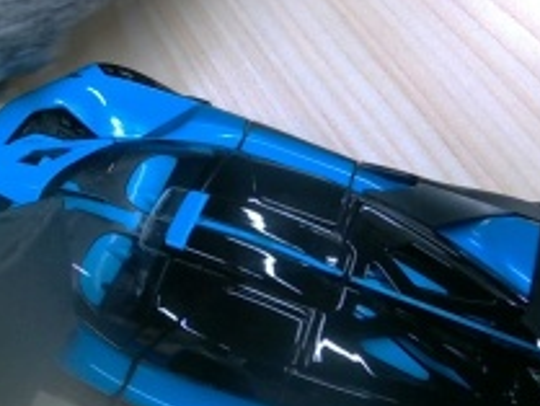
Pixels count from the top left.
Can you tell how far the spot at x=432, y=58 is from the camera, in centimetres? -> 16.7 cm
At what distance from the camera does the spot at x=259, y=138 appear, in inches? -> 4.6 in
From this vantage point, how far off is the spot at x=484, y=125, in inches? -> 6.1 in
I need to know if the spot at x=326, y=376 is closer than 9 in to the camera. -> yes
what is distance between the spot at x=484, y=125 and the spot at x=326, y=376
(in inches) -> 3.7 in
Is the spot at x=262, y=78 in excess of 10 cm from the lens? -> yes
